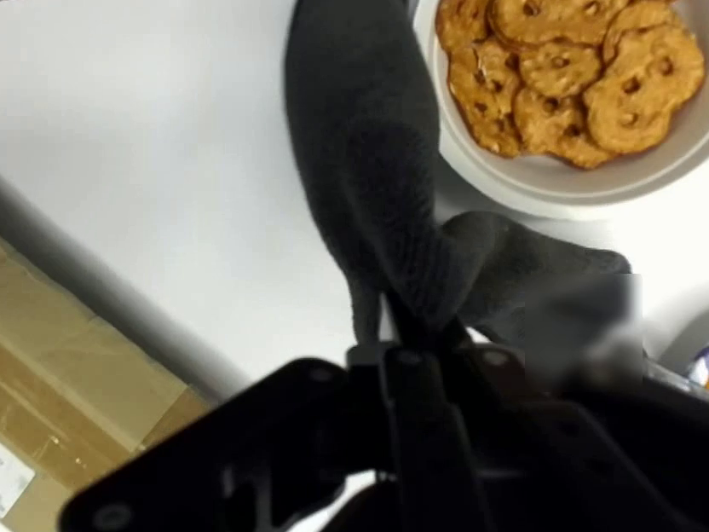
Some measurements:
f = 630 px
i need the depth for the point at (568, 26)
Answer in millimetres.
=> I'd estimate 293 millimetres.
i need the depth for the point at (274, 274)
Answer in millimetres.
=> I'd estimate 363 millimetres.
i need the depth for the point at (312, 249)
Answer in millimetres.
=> I'd estimate 359 millimetres.
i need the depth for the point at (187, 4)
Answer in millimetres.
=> I'd estimate 333 millimetres.
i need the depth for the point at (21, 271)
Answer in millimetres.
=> I'd estimate 329 millimetres.
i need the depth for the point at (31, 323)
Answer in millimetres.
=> I'd estimate 324 millimetres.
